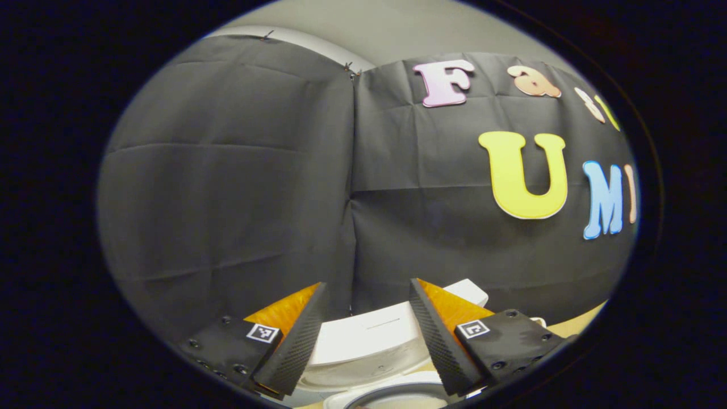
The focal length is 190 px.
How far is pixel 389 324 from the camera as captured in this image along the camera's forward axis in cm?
11.4

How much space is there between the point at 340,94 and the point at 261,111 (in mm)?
487

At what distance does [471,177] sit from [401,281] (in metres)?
0.495

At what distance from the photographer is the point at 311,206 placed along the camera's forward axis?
647mm

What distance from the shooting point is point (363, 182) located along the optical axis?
30.07 inches

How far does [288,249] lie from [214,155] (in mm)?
422

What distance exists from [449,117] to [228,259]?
3.067 ft

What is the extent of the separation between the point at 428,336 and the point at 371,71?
1.251 metres

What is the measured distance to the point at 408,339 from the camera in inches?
3.70

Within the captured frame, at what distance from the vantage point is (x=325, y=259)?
26.47 inches

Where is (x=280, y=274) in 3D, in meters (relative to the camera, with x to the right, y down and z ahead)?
(-0.284, 0.261, 0.531)

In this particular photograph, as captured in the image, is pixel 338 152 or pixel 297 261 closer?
pixel 297 261

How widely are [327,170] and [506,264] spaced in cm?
77.4

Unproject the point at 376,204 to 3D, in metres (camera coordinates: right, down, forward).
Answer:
(0.047, -0.009, 0.718)

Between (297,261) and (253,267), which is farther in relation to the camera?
(297,261)

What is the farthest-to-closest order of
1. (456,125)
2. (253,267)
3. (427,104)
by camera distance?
(427,104) > (456,125) > (253,267)

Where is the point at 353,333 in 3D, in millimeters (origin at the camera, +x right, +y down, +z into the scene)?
(-8, 108, 105)

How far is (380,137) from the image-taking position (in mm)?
736

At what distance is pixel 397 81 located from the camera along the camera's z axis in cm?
71.0

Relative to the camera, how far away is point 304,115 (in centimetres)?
62.2

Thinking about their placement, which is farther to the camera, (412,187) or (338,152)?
(338,152)

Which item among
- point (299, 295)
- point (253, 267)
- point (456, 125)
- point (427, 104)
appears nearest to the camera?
point (299, 295)

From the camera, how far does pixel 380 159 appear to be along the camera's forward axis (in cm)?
72.3
